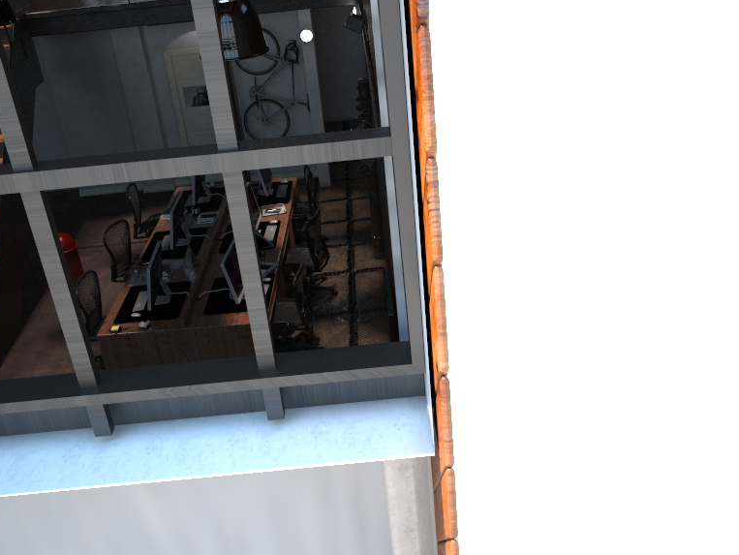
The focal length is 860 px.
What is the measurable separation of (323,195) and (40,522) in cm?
1025

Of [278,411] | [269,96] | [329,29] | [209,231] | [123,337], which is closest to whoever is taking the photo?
[278,411]

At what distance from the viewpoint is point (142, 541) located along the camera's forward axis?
3.75 meters

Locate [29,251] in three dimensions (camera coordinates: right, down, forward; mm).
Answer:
(-5007, -383, 12683)

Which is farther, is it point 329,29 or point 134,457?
point 329,29

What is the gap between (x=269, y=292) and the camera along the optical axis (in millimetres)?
9234

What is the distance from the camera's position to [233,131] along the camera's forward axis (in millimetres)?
2573

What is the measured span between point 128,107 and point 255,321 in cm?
1181

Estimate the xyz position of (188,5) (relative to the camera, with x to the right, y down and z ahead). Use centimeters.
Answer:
(-249, -373, 1190)

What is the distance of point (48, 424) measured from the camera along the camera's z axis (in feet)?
10.4

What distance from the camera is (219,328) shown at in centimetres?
870

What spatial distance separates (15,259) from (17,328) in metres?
0.86

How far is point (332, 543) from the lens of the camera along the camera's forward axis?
12.5 ft

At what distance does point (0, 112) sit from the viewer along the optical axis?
8.28 ft

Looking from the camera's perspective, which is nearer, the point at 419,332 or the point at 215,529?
the point at 419,332

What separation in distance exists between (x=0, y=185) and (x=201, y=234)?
824cm

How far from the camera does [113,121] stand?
14041 mm

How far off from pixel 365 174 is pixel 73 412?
791 centimetres

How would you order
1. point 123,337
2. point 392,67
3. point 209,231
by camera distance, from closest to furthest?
point 392,67 < point 123,337 < point 209,231

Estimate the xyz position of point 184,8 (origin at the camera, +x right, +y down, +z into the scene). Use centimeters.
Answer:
(-254, -370, 1192)

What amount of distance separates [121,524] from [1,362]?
6.94 meters

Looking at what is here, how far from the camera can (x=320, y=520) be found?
373 centimetres
